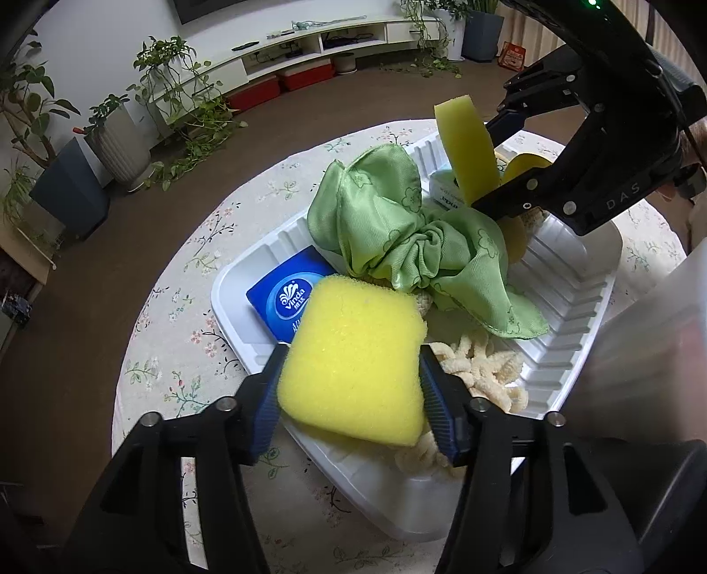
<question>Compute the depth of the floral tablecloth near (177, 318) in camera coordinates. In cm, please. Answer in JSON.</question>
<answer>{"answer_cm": 18.0}</answer>
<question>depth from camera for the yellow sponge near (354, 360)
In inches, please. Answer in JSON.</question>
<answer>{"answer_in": 4.0}</answer>
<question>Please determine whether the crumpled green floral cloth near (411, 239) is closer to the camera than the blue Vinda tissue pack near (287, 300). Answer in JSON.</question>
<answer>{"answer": true}</answer>
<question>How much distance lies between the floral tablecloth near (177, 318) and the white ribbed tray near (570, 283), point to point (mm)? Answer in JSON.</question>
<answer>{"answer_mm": 305}</answer>
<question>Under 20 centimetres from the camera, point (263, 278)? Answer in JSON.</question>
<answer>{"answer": true}</answer>
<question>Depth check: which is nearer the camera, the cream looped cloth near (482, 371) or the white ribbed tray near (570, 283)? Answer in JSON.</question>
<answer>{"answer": "cream looped cloth"}</answer>
